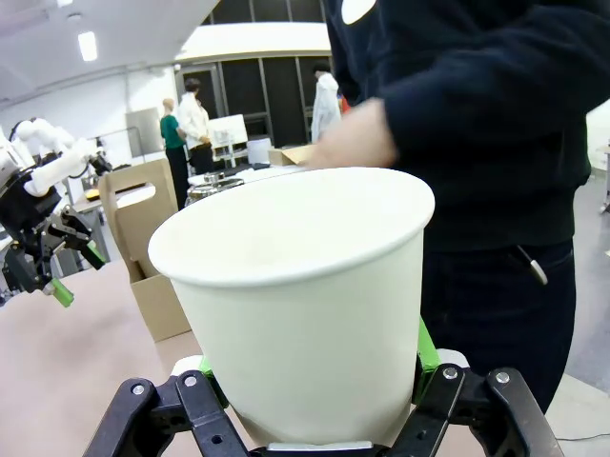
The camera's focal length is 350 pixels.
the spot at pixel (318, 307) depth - 7.0 centimetres
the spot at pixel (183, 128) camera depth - 388.6 centimetres
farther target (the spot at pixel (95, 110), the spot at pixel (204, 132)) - the spot at pixel (95, 110)
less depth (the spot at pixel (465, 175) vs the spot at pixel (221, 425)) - the spot at pixel (221, 425)
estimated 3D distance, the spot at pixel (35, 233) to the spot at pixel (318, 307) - 43.4 centimetres
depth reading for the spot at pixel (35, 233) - 34.1 centimetres
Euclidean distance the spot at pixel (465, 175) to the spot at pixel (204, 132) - 414.7 centimetres
